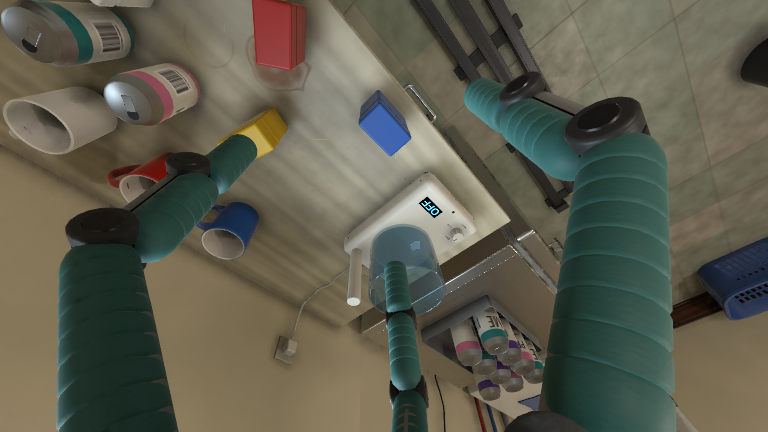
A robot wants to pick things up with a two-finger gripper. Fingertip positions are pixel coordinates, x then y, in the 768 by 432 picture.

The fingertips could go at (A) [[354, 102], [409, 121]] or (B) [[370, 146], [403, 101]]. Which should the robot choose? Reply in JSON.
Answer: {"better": "B", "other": "slips"}

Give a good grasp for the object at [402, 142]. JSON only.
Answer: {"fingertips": [[364, 143], [404, 102]]}

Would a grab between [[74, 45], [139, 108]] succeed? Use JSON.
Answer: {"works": false, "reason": "finger_hits_object"}

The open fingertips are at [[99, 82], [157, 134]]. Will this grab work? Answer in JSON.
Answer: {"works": false, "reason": "slips"}

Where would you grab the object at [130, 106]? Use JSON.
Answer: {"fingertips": [[121, 62], [169, 127]]}

